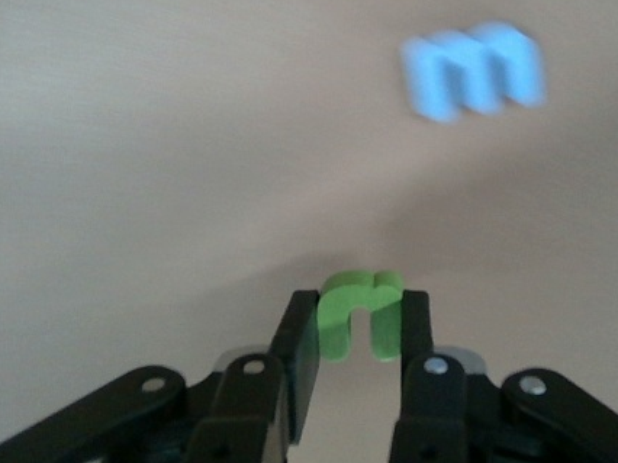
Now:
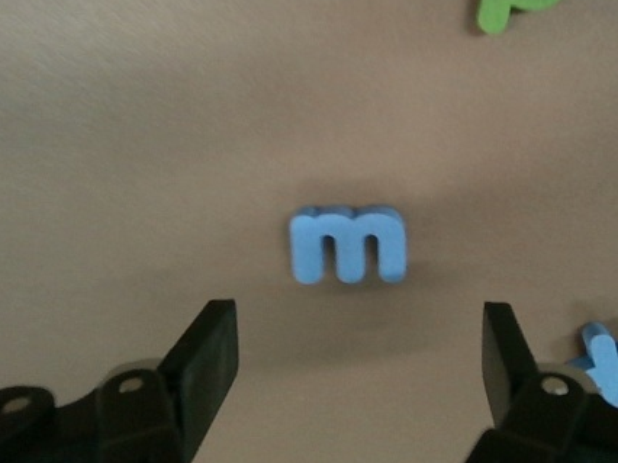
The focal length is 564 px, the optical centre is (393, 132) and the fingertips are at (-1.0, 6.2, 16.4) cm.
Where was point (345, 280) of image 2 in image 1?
[478, 109]
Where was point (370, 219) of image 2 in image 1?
[494, 36]
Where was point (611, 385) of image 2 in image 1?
out of view
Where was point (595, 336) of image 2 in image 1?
out of view
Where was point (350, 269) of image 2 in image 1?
[481, 96]
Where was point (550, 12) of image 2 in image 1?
out of view
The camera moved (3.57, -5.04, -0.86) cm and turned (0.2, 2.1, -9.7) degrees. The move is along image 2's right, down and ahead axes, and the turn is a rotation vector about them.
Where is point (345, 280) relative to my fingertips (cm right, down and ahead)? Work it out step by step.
Match in image 1: (478, 109)
Lens distortion: small
With the camera's turn undone = (478, 109) rotated by (-0.2, -2.1, 9.7) degrees = (460, 124)
Shift in y = 124 - 280 = -156 px
Pixels from centre = 124 - 132 = -8 px
Depth = (focal length * move down - pixels from centre * move ahead) / shift = (564 * (-5.04) - (-8) * (-0.86)) / (-156) = (-2842.56 - 6.88) / (-156) = -2849.44 / (-156) = 18.3 cm
Right of the camera = (x - centre x) * depth / focal length = (345 - 393) * 18.3 / 564 = -1.6 cm
Down from the camera = (y - centre y) * depth / focal length = (280 - 132) * 18.3 / 564 = 4.8 cm
Offset = (right, down, depth) - fingertips = (-1.6, 4.8, 18.3) - (-1.0, 6.2, 16.4) = (-0.6, -1.4, 1.9) cm
Between the fingers? no
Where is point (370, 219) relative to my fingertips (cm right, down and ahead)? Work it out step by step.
Match in image 1: (494, 36)
Lens distortion: small
With the camera's turn undone = (494, 36) rotated by (-0.2, -2.1, 9.7) degrees = (487, 55)
Shift in y = 55 - 219 = -164 px
Pixels from centre = 55 - 132 = -77 px
Depth = (focal length * move down - pixels from centre * move ahead) / shift = (564 * (-5.04) - (-77) * (-0.86)) / (-164) = (-2842.56 - 66.22) / (-164) = -2908.78 / (-164) = 17.7 cm
Right of the camera = (x - centre x) * depth / focal length = (370 - 393) * 17.7 / 564 = -0.7 cm
Down from the camera = (y - centre y) * depth / focal length = (219 - 132) * 17.7 / 564 = 2.7 cm
Offset = (right, down, depth) - fingertips = (-0.7, 2.7, 17.7) - (-1.0, 6.2, 16.4) = (0.3, -3.5, 1.3) cm
Between the fingers? no
